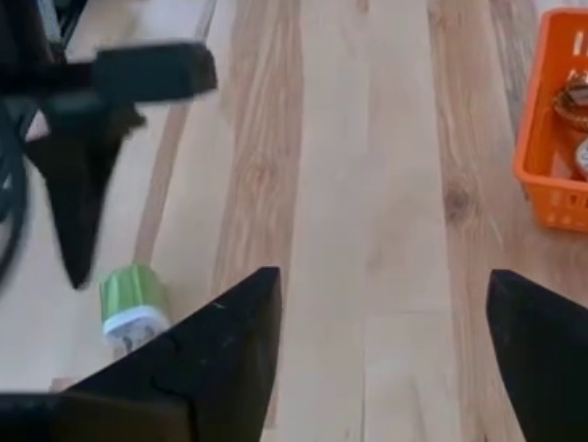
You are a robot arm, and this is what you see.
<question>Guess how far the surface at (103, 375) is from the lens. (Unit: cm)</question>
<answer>6.6</answer>
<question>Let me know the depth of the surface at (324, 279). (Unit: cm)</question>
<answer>28.6</answer>
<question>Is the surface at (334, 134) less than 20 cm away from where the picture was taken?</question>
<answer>no</answer>
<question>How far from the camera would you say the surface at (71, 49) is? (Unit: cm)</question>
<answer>47.8</answer>
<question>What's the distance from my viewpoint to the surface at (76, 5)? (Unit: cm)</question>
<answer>51.2</answer>
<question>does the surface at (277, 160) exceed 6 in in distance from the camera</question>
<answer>yes</answer>
